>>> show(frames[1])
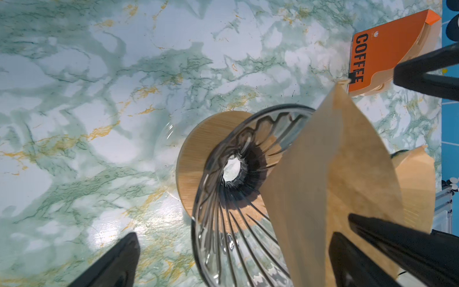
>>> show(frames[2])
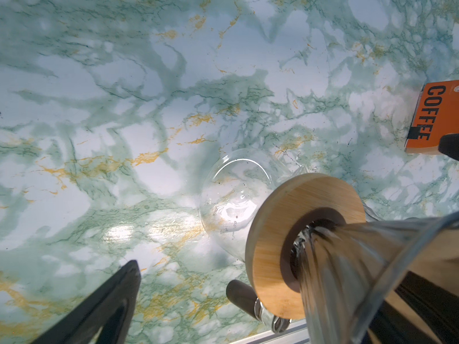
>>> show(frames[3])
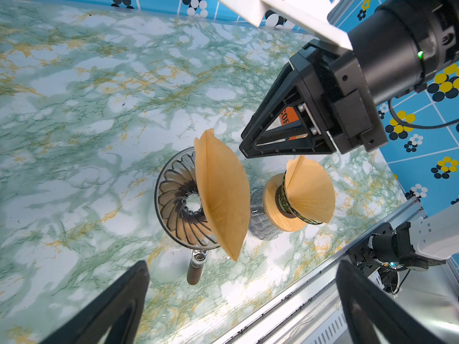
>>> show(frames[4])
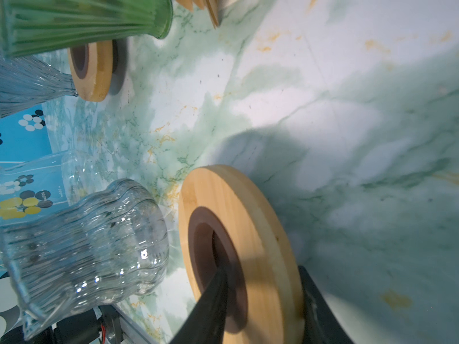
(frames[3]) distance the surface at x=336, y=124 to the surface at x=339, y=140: 11 millimeters.
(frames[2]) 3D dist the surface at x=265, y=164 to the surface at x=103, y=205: 187 millimeters.
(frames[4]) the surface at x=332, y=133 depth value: 78 millimeters.
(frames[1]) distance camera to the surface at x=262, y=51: 306 millimeters.
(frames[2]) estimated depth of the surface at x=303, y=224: 130 millimeters.
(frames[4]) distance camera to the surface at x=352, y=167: 74 millimeters.
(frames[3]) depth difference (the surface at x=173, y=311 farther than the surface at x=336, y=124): 213 millimeters.
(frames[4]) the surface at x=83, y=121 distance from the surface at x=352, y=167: 403 millimeters.
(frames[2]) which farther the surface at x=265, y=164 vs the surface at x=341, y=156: The surface at x=341, y=156.
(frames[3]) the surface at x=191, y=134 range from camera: 447 millimeters.
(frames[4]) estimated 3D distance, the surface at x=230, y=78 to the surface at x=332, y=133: 68 millimeters.
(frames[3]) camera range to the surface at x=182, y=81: 480 millimeters.
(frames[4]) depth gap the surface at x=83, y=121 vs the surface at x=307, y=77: 270 millimeters.
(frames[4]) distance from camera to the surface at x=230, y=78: 115 millimeters.
